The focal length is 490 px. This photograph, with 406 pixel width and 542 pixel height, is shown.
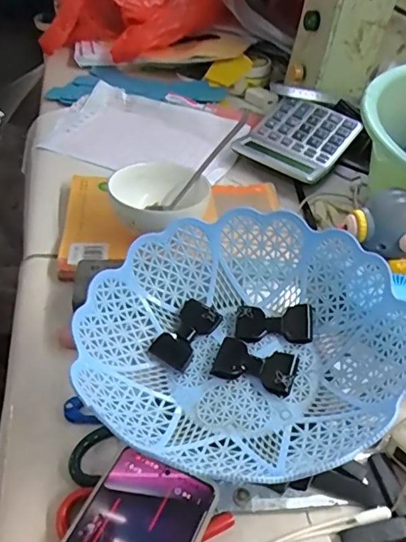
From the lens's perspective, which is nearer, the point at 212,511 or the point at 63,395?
the point at 212,511

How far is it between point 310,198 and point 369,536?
16.53 inches

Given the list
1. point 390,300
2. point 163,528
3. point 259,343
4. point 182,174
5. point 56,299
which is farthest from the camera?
point 182,174

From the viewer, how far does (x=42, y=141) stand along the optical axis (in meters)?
0.716

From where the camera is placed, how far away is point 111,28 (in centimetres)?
93.7

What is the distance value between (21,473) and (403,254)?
0.388 metres

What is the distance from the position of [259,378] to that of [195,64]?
72.5cm

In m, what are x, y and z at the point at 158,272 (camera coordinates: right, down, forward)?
(-0.040, 0.002, 0.441)

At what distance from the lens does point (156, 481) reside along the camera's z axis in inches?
13.01

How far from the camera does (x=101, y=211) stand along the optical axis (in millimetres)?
581

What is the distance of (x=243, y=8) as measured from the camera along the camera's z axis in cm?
92.3

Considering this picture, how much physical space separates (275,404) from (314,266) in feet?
0.419

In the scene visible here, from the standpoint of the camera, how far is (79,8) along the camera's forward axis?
915mm

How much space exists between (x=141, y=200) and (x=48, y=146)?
240mm

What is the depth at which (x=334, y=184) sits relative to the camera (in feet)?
2.285

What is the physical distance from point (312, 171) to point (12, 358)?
1.434ft

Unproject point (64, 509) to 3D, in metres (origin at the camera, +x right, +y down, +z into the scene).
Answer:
(-0.090, 0.156, 0.320)

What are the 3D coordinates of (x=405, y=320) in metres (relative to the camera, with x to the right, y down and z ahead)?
(0.149, 0.037, 0.358)

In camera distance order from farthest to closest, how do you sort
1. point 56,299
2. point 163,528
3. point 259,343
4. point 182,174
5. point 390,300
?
1. point 182,174
2. point 56,299
3. point 259,343
4. point 390,300
5. point 163,528

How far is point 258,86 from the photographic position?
2.848 feet

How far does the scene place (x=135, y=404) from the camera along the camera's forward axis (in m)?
0.369

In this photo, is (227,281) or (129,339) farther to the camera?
(227,281)

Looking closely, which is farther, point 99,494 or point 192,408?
point 192,408
